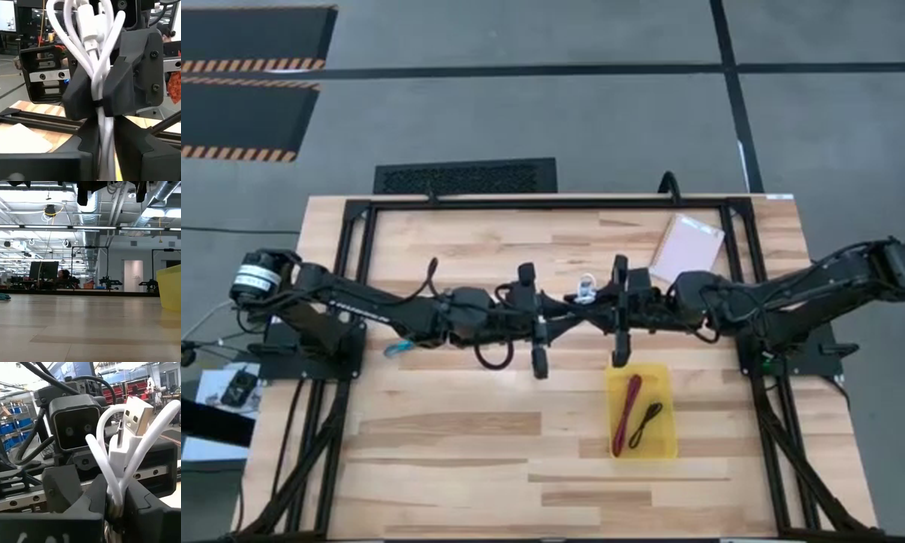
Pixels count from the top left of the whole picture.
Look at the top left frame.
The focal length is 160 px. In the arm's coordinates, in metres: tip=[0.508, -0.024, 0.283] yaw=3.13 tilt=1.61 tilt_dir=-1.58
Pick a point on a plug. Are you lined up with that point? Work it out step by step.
Plug: at (90, 25)
Where the gripper would land if lowered straight down: (106, 120)
Gap right in the image: about -0.015 m
Gap up in the image: about 0.001 m
Image right, in the arm's axes = (cos(yaw), sin(yaw)) = (cos(3.13), sin(3.13)) = (-1.000, 0.012)
Image up, in the arm's axes = (-sin(yaw), cos(yaw)) = (-0.012, -1.000)
Move = gap right * image right + gap up * image up = -0.015 * (-1.000, 0.012) + 0.001 * (-0.012, -1.000) = (0.015, -0.001) m
Target = tip + move = (0.508, -0.024) + (0.015, -0.001) = (0.523, -0.025) m
Distance to move = sqrt(0.015^2 + (-0.001)^2) = 0.015 m
Lined up (within 0.02 m)? 0.015 < 0.02, so yes
